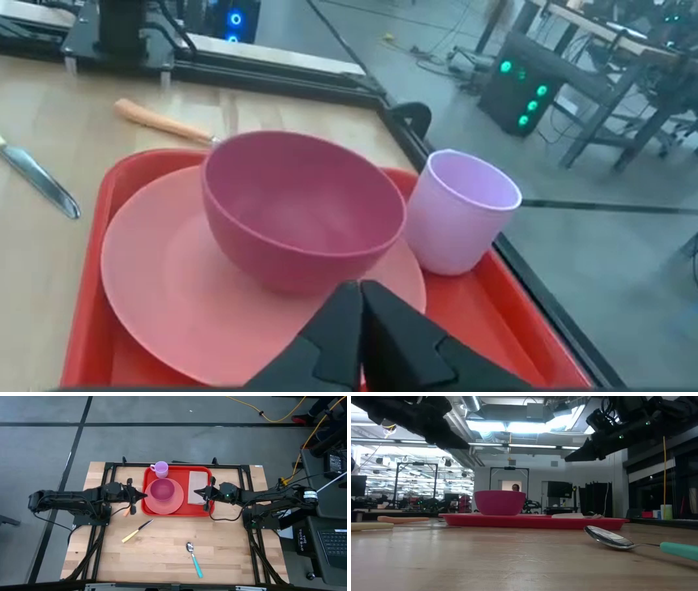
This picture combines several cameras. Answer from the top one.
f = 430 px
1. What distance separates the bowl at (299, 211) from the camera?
38 cm
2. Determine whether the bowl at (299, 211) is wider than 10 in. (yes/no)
no
